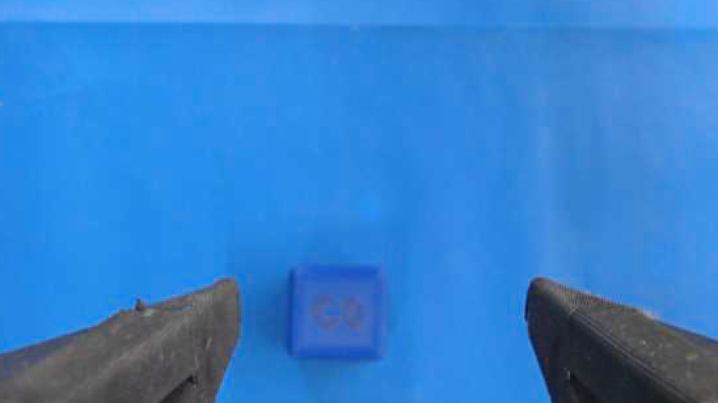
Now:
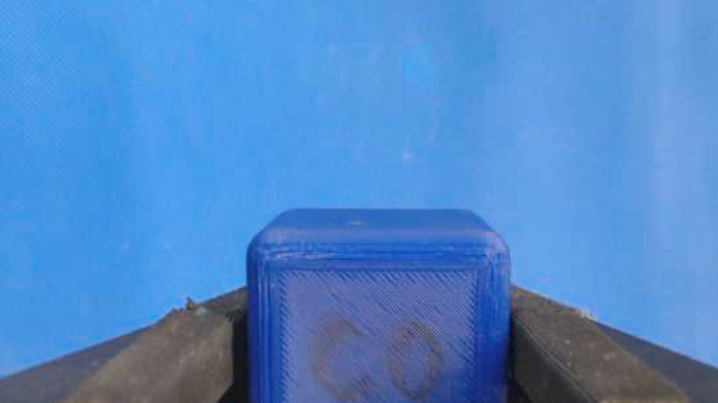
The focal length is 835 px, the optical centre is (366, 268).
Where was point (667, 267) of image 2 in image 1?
hidden
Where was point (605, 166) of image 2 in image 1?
[506, 275]
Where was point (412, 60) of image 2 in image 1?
[363, 200]
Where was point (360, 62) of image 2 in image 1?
[326, 200]
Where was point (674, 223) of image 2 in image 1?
hidden
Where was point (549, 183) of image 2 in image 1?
[466, 288]
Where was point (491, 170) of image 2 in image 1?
[423, 278]
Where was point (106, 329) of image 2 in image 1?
hidden
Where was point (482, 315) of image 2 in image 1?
moved
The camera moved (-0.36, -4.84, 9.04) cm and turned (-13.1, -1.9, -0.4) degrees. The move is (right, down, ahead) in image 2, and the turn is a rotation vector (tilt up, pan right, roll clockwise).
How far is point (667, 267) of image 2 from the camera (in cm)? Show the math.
Match in image 1: hidden, so can't triangulate
Estimated depth ≈ 28.7 cm
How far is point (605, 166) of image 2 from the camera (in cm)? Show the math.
Match in image 1: (506, 275)
Lens distortion: small
Without the rotation = (506, 275) rotated by (13.1, 1.9, 0.4) degrees = (539, 82)
Shift in y = 82 - 166 = -84 px
Pixels from centre = 82 - 268 = -186 px
Depth = (focal length · move down - pixels from centre · move ahead) / shift = (835 · (-4.84) - (-186) · 9.04) / (-84) = (-4041.4 - (-1681.44)) / (-84) = -2359.96 / (-84) = 28.1 cm
